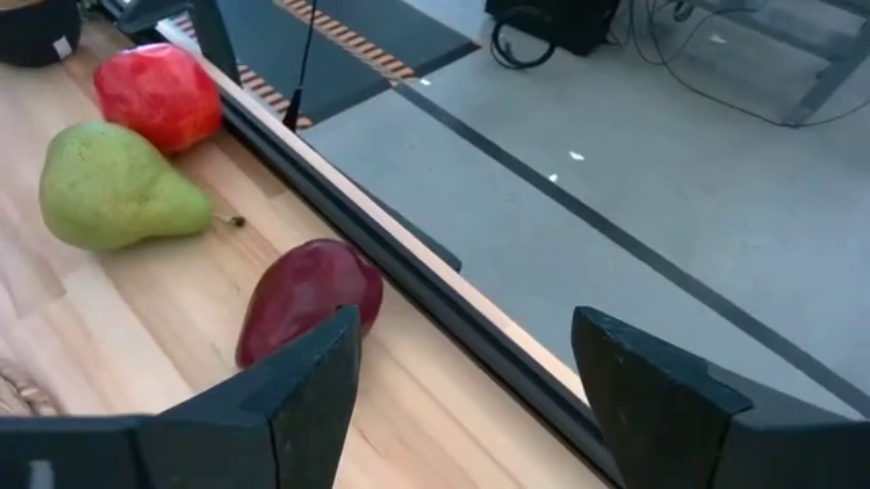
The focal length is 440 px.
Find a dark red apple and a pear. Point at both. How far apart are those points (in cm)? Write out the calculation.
Dark red apple: at (321, 277), depth ≈ 22.8 cm
Pear: at (118, 198), depth ≈ 26.0 cm
Offset in the image plane ≈ 13.6 cm
Depth offset = 26.0 - 22.8 = 3.2 cm
Total distance = √(offset in the image plane² + depth offset²) = √(13.6² + 3.2²) = 14.0 cm
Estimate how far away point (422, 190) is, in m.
1.494
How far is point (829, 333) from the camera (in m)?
1.320
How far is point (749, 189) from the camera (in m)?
1.663
